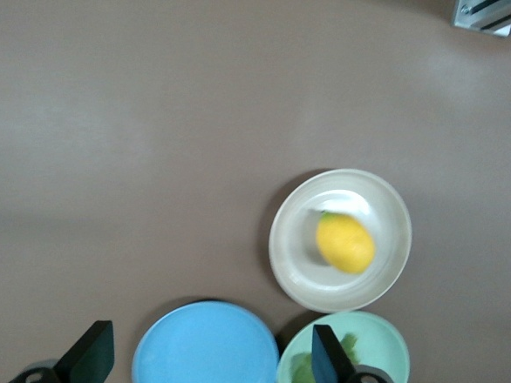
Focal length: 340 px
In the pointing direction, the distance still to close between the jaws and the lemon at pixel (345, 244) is 24.7 cm.
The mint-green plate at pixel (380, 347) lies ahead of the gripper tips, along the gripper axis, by 31.9 cm.
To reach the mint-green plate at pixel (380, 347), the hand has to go right.
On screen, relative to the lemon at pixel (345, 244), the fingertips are lower.
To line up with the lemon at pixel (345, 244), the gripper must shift right.
